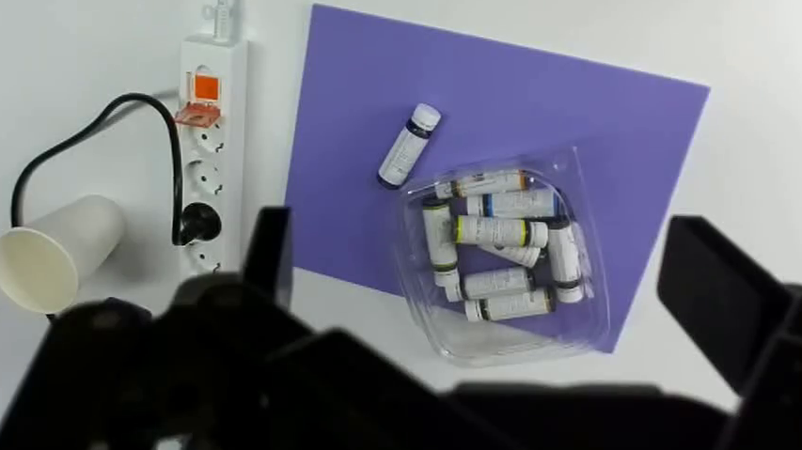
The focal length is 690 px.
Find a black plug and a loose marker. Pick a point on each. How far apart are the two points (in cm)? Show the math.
Black plug: pixel (201, 222), depth ≈ 64.6 cm
Loose marker: pixel (409, 147), depth ≈ 59.5 cm
Difference across the image ≈ 20.3 cm
Depth difference = 64.6 − 59.5 = 5.1 cm
Total distance = √(difference across the image² + depth difference²) = √(20.3² + 5.1²) = 20.9 cm
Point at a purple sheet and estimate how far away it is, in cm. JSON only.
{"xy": [348, 69], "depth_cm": 60.6}
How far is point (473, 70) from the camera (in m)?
0.581
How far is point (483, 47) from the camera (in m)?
0.572
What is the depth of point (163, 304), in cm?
75.1
